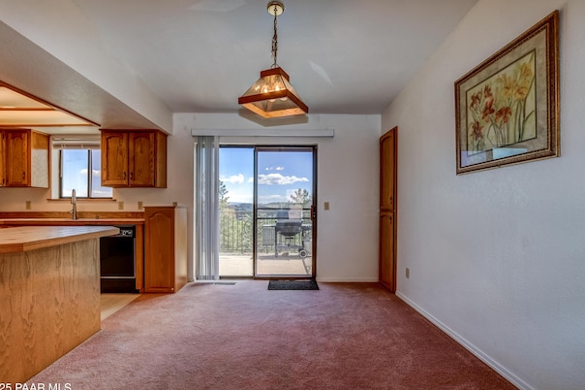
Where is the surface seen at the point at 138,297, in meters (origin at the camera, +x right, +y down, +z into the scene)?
(-1.93, 1.27, 3.53)

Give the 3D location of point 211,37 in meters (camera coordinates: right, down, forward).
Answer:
(-0.69, -1.33, 2.45)

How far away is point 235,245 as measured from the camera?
5.05 metres

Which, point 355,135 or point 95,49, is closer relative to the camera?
point 95,49

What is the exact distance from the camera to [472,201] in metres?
2.24

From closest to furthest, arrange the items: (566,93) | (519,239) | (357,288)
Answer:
(566,93) < (519,239) < (357,288)

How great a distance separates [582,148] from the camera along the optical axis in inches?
56.2

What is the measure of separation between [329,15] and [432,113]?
4.57 feet

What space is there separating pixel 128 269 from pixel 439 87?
414 centimetres

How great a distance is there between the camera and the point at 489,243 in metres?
2.04

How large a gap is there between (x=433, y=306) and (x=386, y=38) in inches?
97.8

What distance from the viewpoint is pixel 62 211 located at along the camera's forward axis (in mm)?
4394

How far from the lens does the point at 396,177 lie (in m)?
3.76

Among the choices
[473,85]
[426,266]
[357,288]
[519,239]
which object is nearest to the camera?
[519,239]

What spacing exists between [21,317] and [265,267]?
305cm

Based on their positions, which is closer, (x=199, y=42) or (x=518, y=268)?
(x=518, y=268)

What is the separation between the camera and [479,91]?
213cm

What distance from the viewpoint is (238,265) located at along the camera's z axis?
4934 mm

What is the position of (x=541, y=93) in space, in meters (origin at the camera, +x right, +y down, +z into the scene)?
(1.37, -0.55, 1.62)

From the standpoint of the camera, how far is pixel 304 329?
104 inches

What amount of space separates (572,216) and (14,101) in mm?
5081

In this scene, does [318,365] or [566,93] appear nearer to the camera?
[566,93]

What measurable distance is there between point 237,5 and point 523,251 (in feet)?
8.11
